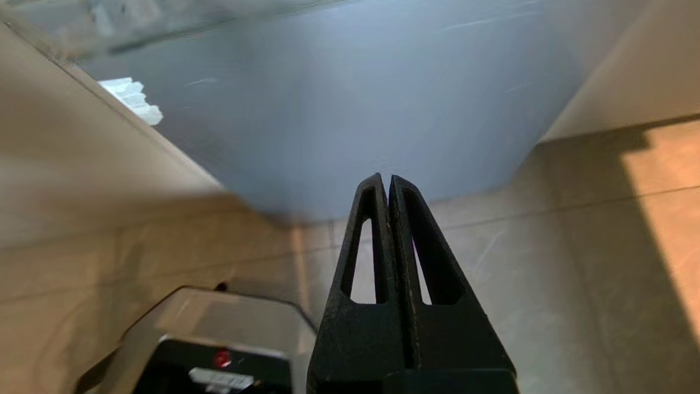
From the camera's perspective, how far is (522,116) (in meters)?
0.632

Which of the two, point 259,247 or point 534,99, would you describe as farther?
point 259,247

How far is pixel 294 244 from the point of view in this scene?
1059mm

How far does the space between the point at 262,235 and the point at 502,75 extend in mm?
774

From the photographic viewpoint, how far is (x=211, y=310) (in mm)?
768

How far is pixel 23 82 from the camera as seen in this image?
1.672 feet

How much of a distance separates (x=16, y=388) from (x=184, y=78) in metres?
1.211

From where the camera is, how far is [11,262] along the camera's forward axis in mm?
1184

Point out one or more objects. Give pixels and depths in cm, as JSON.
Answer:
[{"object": "pale-blue bottom panel", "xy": [341, 104], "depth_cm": 51.9}]

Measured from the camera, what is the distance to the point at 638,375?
0.873 m

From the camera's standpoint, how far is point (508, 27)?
427mm

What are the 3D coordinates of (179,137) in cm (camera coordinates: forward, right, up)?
(53.1, -23.6, 8.3)

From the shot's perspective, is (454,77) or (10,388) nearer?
(454,77)

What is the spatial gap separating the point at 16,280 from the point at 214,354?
2.828 feet

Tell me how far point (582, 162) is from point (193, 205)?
1.055 metres

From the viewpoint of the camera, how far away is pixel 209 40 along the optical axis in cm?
37.9

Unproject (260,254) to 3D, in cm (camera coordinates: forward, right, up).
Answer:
(106.8, -25.1, -16.0)

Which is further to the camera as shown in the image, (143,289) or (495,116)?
(143,289)
